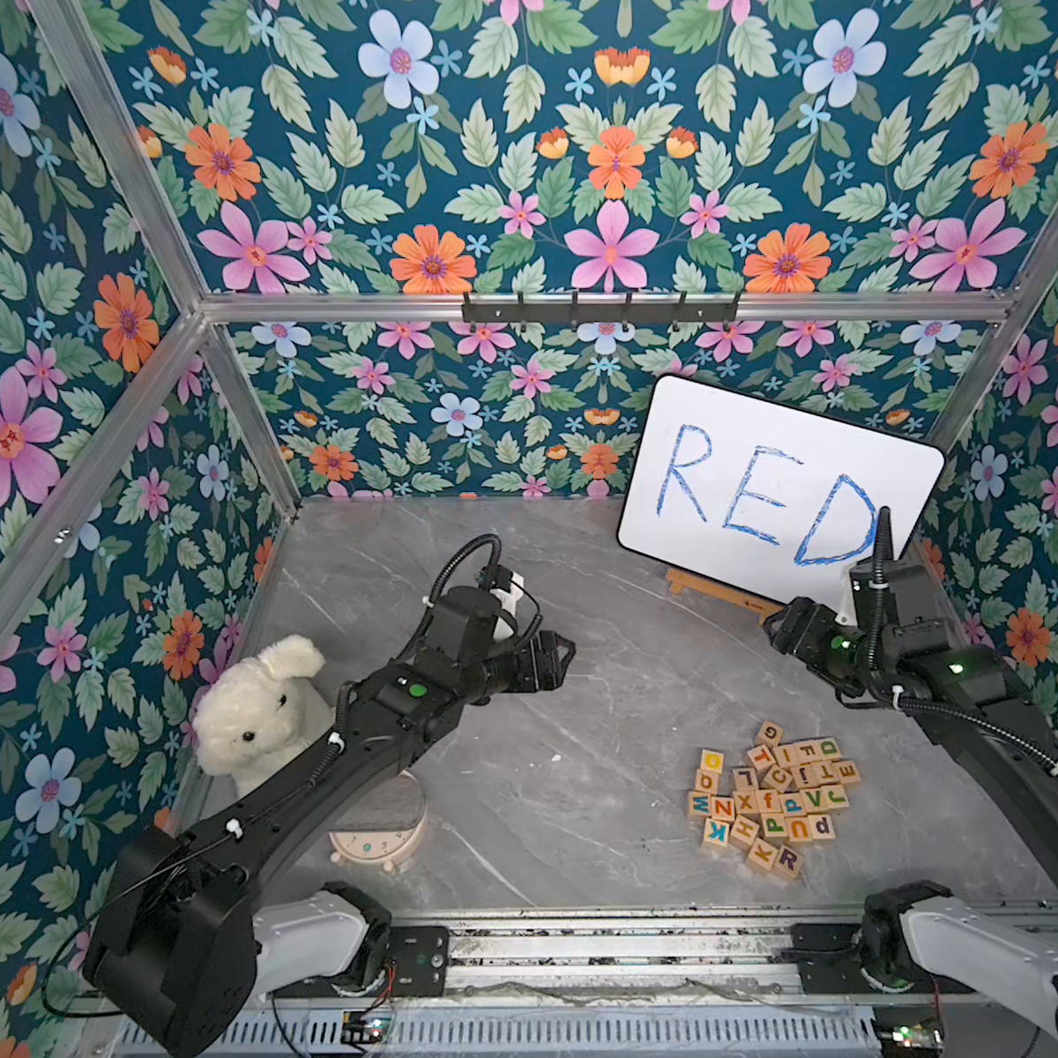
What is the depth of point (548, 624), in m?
1.065
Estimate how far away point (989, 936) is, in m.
0.553
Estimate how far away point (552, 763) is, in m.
0.909
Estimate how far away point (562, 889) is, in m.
0.808
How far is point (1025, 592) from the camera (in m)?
0.962
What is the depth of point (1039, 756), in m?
0.475
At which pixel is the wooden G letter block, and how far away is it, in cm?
(771, 731), 90.6 cm
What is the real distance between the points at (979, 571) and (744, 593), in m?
0.403
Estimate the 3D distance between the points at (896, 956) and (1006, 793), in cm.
29.1
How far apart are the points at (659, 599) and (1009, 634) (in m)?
0.539
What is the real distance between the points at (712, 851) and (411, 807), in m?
0.390
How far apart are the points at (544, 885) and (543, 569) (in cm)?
50.3
